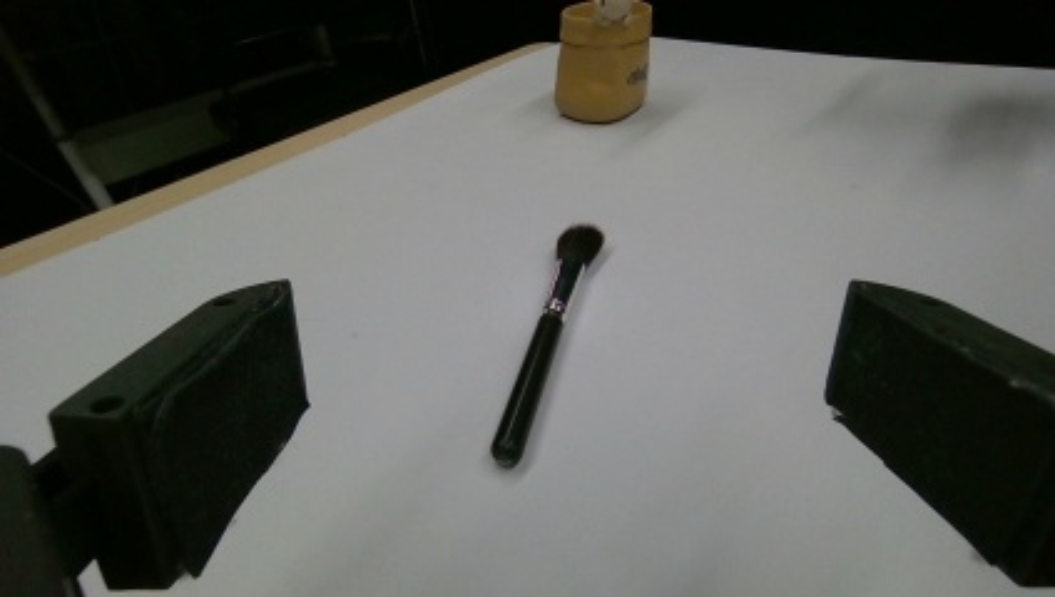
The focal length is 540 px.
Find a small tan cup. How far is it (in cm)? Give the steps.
Location: (603, 65)
Endpoints: (560, 58), (647, 64)
Size in pixels = sqrt((647 - 560)^2 + (64 - 58)^2) = 87 px
Actual size: about 7.0 cm
Distance = focal length * actual size / size in pixels = 540 * 7.0 / 87 = 43.4 cm
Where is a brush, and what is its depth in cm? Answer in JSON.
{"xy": [580, 242], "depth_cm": 28.4}
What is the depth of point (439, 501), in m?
0.186
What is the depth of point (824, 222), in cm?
30.9
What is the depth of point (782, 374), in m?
0.222
